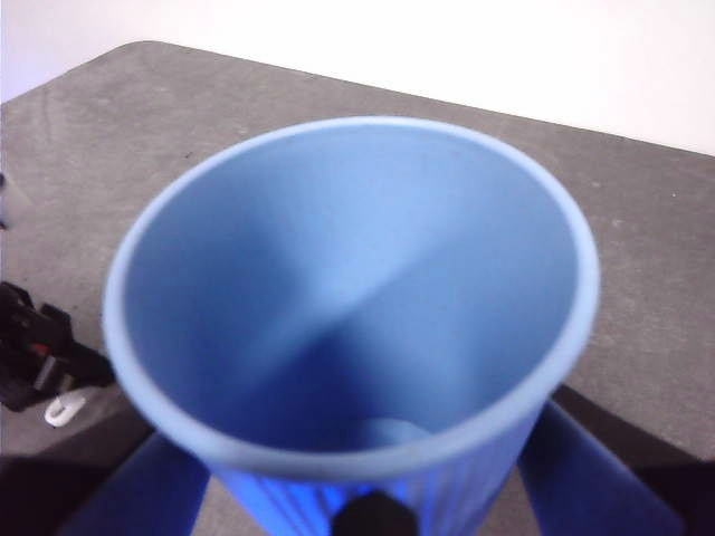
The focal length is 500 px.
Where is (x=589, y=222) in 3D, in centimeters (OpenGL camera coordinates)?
(24.4, 4.8, -55.4)

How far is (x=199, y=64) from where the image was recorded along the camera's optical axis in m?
0.85

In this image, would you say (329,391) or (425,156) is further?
(329,391)

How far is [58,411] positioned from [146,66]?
645 mm

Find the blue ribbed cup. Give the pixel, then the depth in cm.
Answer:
(348, 324), 13.8 cm

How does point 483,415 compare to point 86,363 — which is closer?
point 483,415

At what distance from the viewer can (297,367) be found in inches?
5.39

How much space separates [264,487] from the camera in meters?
0.06

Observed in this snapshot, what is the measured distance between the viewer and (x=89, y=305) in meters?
0.47

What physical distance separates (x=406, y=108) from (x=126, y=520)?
2.372 feet

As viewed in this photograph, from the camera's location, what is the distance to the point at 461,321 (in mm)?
124

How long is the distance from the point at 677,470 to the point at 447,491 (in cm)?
3.2

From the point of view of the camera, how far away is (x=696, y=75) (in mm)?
588

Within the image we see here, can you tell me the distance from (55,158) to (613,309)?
2.210 feet

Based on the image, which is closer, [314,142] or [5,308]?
[314,142]

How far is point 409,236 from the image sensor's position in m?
0.12

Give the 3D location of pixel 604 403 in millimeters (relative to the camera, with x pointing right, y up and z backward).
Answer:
(188, -109, -400)

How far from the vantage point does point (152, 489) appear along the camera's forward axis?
0.279 ft
